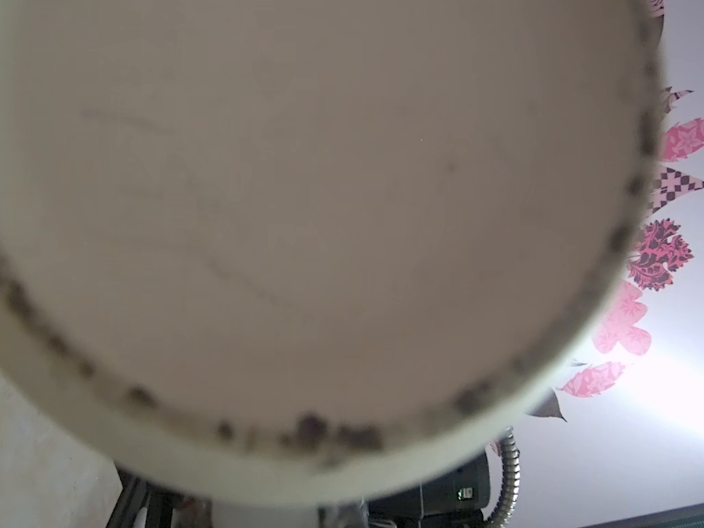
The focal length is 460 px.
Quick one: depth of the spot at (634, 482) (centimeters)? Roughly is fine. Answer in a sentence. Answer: I'd estimate 76 centimetres.
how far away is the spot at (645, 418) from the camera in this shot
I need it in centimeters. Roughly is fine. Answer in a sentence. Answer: The camera is 74 centimetres from the spot at (645, 418).
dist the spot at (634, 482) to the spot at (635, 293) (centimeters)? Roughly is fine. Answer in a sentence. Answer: The distance is about 26 centimetres.
